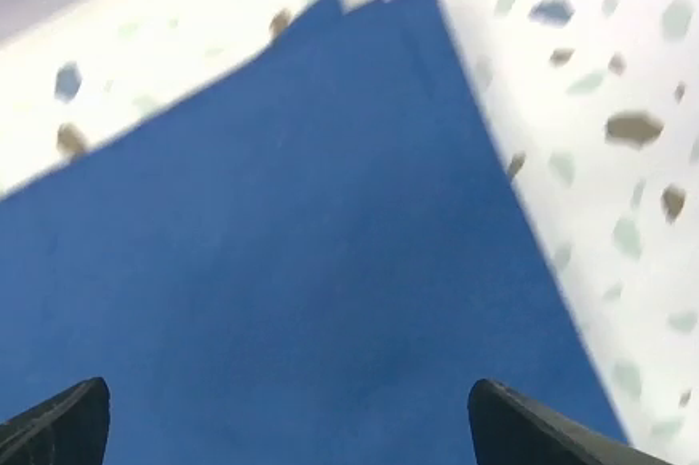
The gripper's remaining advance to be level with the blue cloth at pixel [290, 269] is 9.4 cm.
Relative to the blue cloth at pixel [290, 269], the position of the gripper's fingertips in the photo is lower.
